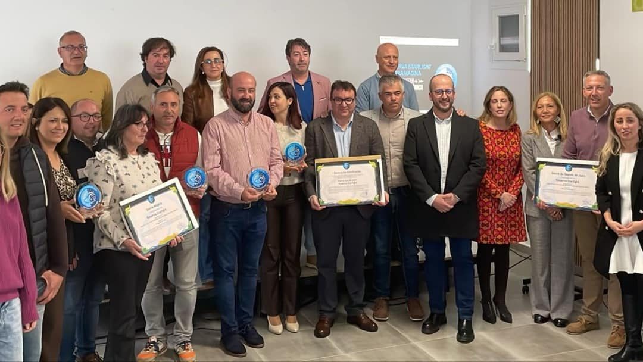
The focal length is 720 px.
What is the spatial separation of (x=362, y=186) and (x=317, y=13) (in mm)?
2153

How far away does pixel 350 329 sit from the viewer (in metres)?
4.82

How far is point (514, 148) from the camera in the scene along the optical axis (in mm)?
4680

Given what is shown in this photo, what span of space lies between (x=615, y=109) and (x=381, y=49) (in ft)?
6.02

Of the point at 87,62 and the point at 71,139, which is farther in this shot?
the point at 87,62

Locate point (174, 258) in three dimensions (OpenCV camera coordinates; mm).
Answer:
(-842, 446, 4125)

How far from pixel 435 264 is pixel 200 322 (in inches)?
66.1

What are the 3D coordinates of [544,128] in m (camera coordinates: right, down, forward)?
(1.48, -0.35, 4.76)

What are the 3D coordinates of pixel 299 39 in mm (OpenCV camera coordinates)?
(-152, -991, 5035)

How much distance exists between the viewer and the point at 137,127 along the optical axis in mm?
3715

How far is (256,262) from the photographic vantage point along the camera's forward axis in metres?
4.46

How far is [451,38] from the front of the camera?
22.2ft

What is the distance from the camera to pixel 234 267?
4398mm

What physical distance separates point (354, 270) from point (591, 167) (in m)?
1.62

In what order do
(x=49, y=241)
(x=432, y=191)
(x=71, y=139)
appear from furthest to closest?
1. (x=432, y=191)
2. (x=71, y=139)
3. (x=49, y=241)

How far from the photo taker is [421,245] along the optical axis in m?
5.52

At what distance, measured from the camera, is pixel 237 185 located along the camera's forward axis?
164 inches

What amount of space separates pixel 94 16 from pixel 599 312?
13.8 feet

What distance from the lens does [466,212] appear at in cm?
455

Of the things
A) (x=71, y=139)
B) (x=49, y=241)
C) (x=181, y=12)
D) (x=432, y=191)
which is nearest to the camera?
(x=49, y=241)

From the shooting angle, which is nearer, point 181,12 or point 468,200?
point 468,200

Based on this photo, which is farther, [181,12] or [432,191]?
[181,12]

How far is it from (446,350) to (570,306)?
99cm
